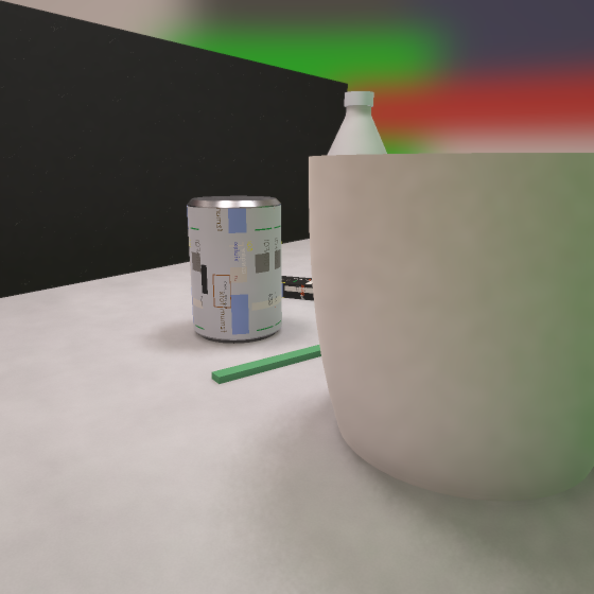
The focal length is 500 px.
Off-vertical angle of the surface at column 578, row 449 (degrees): 12
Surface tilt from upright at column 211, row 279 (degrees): 0
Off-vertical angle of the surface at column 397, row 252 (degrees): 2
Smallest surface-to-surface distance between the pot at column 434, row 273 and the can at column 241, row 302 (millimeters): 93
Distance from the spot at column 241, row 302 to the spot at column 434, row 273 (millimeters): 225
